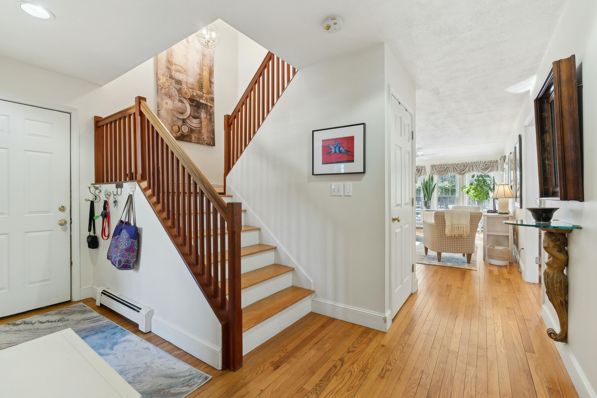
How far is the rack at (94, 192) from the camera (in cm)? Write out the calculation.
Edges: (94, 185), (94, 202)
Actual size ≈ 18.9 cm
Size in the image = 202 - 185 = 17 px
Focal length ≈ 270 px
Distance from the camera = focal length * actual size / size in the image = 270 * 18.9 / 17 = 300.2 cm
